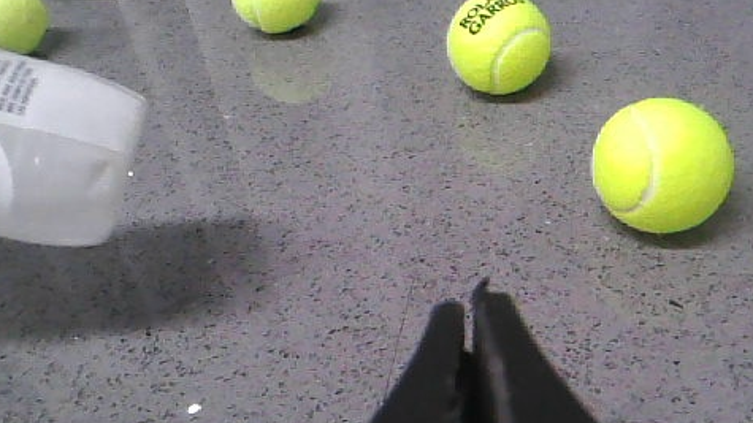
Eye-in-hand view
Does the tennis ball at pixel (663, 165) measure wider than 10 cm across? (Y/N)
Answer: N
Need depth of the tennis ball at pixel (663, 165) from the camera.
Answer: The tennis ball at pixel (663, 165) sits about 35.8 cm away.
